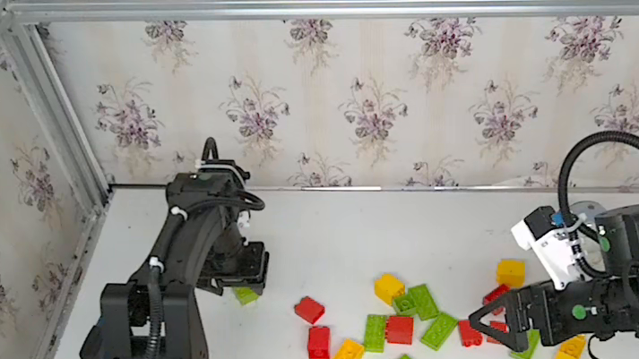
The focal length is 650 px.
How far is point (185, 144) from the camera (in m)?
1.21
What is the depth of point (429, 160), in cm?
125.6
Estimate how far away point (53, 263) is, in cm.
113.0
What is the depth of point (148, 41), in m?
1.08
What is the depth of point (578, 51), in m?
1.10
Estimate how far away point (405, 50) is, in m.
1.10
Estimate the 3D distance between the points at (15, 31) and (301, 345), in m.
0.63
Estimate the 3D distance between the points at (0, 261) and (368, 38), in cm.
66.8
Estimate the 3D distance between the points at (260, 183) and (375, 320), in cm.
38.6
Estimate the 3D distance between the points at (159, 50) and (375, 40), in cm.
36.3
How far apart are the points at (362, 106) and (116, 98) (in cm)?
43.3
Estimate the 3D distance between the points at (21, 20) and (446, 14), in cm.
64.3
